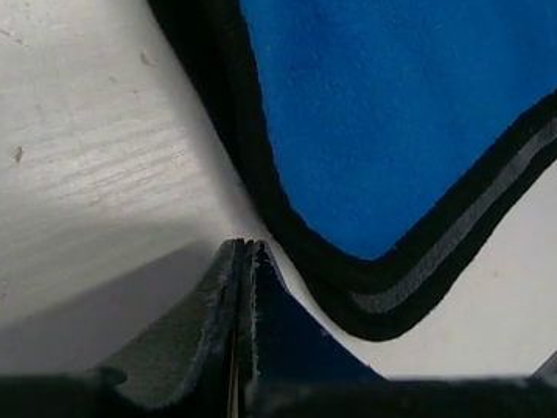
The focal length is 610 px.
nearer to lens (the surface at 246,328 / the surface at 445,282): the surface at 246,328
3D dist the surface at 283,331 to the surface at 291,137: 0.077 metres
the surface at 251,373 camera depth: 0.077 metres
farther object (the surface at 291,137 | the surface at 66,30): the surface at 291,137
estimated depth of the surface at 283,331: 0.092 metres
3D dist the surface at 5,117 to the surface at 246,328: 0.070 metres
